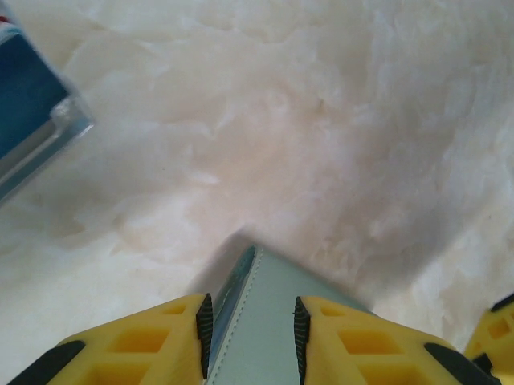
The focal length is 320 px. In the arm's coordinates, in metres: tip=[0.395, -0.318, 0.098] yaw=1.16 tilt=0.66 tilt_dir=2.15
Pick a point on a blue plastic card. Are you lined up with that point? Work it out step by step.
Blue plastic card: pixel (24, 89)
Where the gripper would land, going straight down: (195, 271)
Offset right in the image ≈ -0.072 m
Offset up in the image ≈ 0.073 m
Image right, in the arm's axes = (cos(yaw), sin(yaw)) = (cos(1.16), sin(1.16)) = (0.399, 0.917)
Image up, in the arm's axes = (-sin(yaw), cos(yaw)) = (-0.917, 0.399)
Move = offset right × image right + offset up × image up = -0.072 × (0.399, 0.917) + 0.073 × (-0.917, 0.399) = (-0.096, -0.037) m
Goal = tip + move = (0.395, -0.318) + (-0.096, -0.037) = (0.299, -0.355) m
Length of the move = √((-0.096)² + (-0.037)²) = 0.103 m
Lined up (within 0.02 m)? 0.103 ≥ 0.02, so no
